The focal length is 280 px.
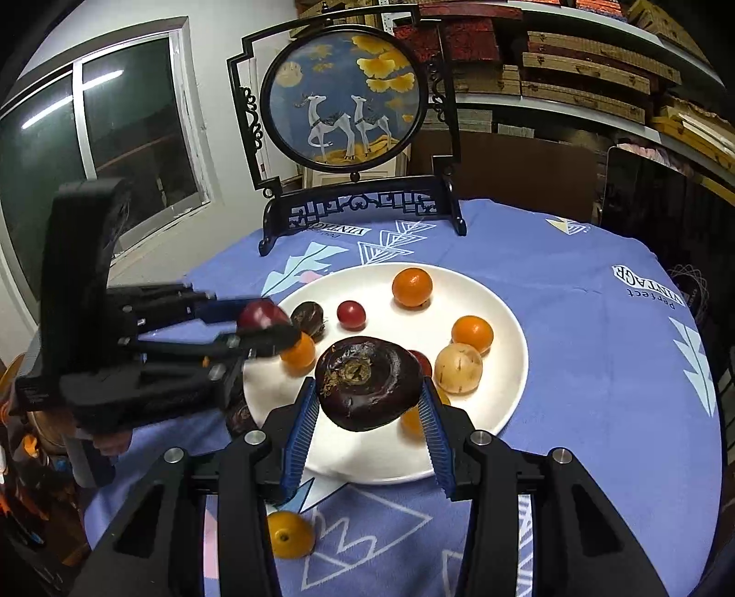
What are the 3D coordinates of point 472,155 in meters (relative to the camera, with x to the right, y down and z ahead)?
(0.427, -0.652, 0.991)

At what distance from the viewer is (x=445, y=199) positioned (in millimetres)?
511

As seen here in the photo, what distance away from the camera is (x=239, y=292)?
41.5 cm

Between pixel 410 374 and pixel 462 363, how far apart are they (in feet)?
0.373

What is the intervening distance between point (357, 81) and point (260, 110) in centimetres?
19.0

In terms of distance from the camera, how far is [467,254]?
41.5 cm

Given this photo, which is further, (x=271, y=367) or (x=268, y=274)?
(x=268, y=274)

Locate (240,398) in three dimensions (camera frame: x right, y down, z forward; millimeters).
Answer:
(-117, 78, 231)

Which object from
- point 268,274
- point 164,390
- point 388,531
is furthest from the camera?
point 268,274

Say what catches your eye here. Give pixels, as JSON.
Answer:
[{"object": "dark purple-brown water chestnut", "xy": [368, 388]}]

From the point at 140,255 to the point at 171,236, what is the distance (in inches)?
7.05

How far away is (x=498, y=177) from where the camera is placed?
976 mm

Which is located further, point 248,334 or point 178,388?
point 248,334

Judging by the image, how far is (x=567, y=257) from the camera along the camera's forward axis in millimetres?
369

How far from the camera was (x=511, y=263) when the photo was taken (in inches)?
14.91

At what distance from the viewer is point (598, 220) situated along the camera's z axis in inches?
31.20

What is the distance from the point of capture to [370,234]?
512 millimetres

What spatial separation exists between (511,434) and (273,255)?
0.479 metres
